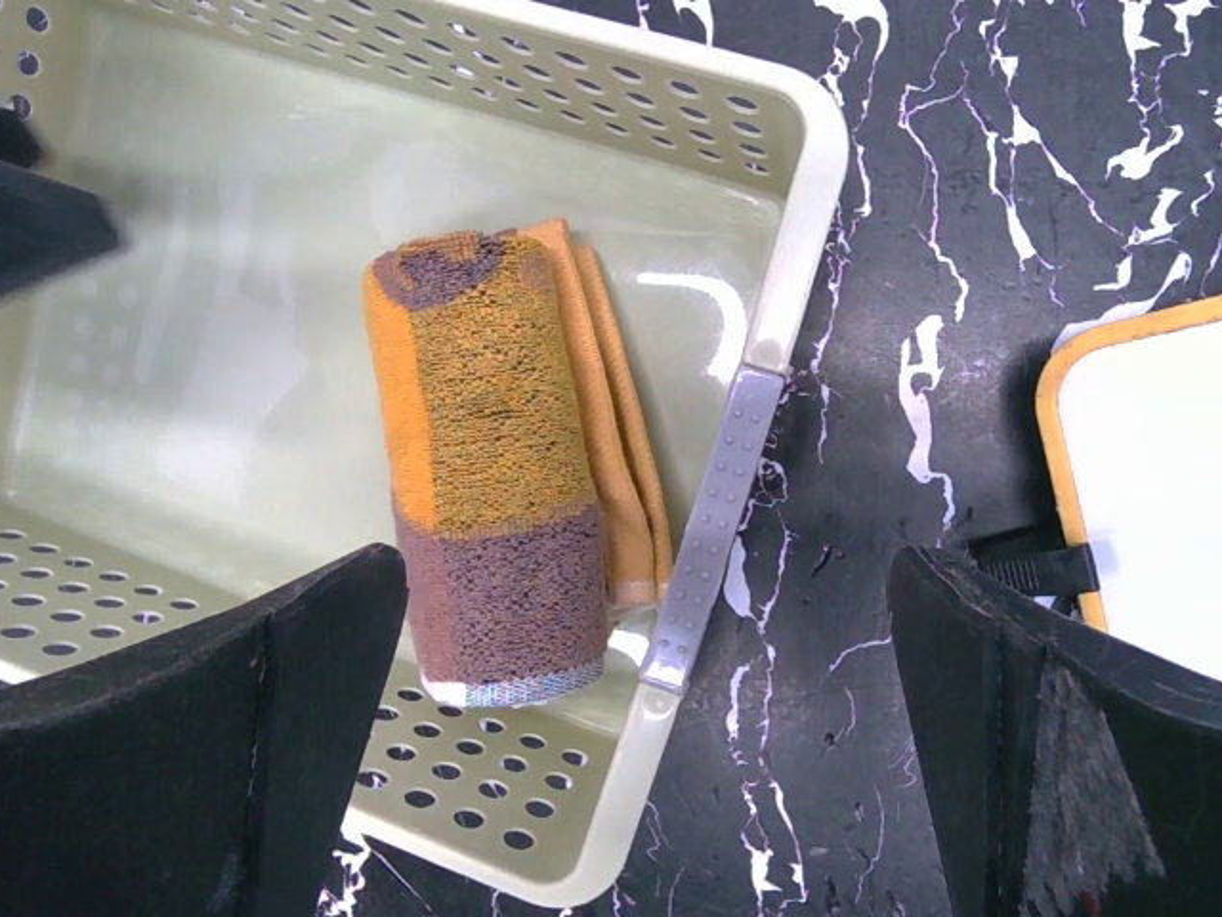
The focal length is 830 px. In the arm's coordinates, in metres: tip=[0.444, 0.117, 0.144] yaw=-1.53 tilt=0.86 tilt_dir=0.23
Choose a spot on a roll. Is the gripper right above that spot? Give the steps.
Roll: pixel (491, 459)
Going straight down, the gripper lands at: (691, 534)
Offset right in the picture ≈ -0.059 m
Offset up in the picture ≈ 0.016 m
Picture right, in the arm's axes = (cos(yaw), sin(yaw)) = (cos(-1.53), sin(-1.53)) = (0.041, -0.999)
Picture up, in the arm's axes = (-sin(yaw), cos(yaw)) = (0.999, 0.041)
Move = offset right · picture right + offset up · picture up = -0.059 · (0.041, -0.999) + 0.016 · (0.999, 0.041) = (0.014, 0.060) m
Goal = tip + move = (0.444, 0.117) + (0.014, 0.060) = (0.458, 0.177) m
Distance to move = √(0.014² + 0.060²) = 0.062 m
Lined up (within 0.02 m)? 0.062 ≥ 0.02, so no
